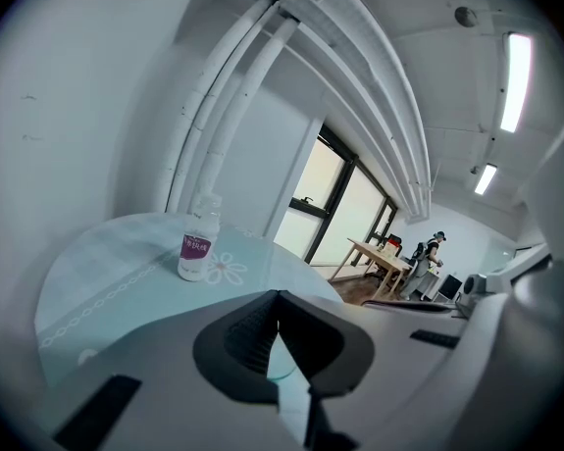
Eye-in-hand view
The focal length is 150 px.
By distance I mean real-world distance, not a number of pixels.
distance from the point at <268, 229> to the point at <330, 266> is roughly 179.5 cm
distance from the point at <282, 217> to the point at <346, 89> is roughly 124.7 cm
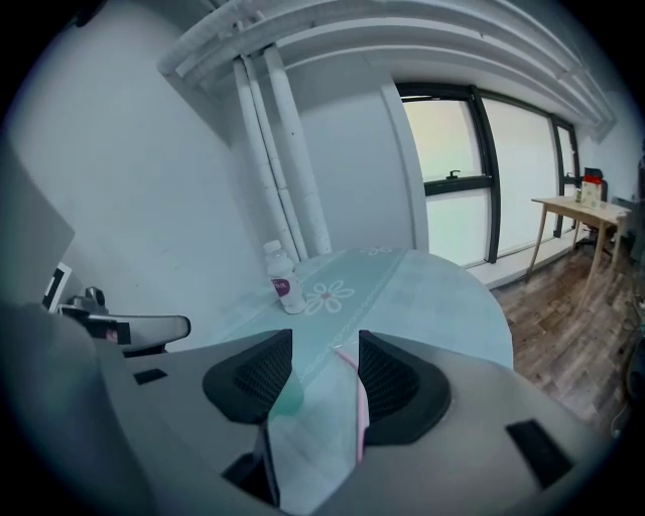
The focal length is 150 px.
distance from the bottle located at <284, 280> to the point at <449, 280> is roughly 41.8 cm
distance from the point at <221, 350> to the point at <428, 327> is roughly 31.4 cm
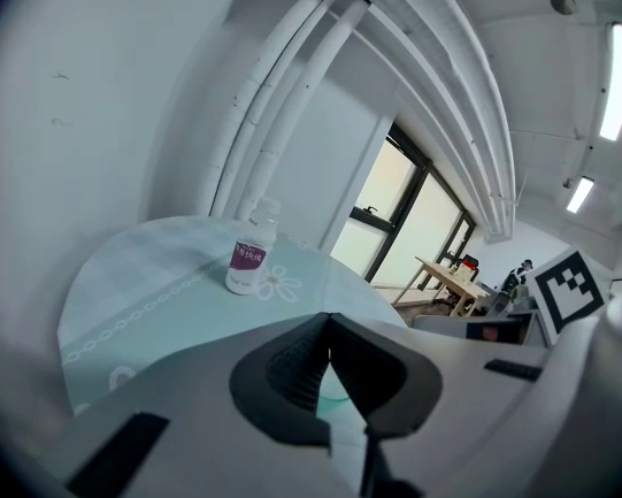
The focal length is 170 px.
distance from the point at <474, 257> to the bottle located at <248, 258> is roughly 456.0 cm
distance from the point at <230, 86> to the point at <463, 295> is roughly 229.7 cm
